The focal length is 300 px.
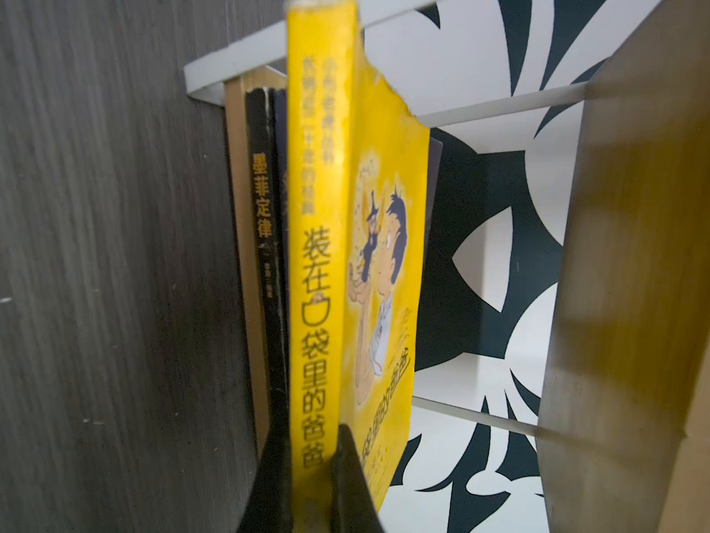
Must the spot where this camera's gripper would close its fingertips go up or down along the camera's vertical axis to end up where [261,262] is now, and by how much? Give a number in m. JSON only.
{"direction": "up", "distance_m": 0.053}

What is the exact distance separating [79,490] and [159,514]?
50 mm

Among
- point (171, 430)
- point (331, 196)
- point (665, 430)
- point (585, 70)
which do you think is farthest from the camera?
point (585, 70)

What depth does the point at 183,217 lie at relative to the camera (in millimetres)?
149

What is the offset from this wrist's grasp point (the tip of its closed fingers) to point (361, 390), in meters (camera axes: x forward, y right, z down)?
(0.032, 0.014, -0.003)

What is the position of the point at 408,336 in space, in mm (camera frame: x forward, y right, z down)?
(196, 33, 42)

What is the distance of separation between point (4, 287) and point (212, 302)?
0.292 feet

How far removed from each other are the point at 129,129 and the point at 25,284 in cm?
7.1

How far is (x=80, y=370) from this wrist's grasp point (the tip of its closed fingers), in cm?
10.3

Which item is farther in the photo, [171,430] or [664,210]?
[171,430]

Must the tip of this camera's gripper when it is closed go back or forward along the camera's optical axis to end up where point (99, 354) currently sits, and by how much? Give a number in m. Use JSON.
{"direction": "forward", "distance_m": 0.023}

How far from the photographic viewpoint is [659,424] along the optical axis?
0.361 feet

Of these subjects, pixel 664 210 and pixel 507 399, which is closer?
pixel 664 210

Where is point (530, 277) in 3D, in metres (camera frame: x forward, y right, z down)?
(0.370, 0.201, 0.012)

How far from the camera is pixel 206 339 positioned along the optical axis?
16.8 centimetres

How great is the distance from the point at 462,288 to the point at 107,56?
0.385 meters

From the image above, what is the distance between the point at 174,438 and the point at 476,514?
1.522 feet

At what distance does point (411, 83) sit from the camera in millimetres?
376

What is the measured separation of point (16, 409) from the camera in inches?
3.65

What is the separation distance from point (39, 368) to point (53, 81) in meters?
0.099

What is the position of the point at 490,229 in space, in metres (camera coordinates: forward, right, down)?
(0.375, 0.158, -0.041)

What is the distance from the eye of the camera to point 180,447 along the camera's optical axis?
0.156 meters

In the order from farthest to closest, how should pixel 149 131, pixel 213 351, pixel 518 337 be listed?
pixel 518 337 > pixel 213 351 > pixel 149 131

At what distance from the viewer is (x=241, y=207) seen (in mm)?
147

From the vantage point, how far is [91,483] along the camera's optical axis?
0.116m

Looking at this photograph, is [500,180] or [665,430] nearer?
[665,430]

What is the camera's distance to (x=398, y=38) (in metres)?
0.371
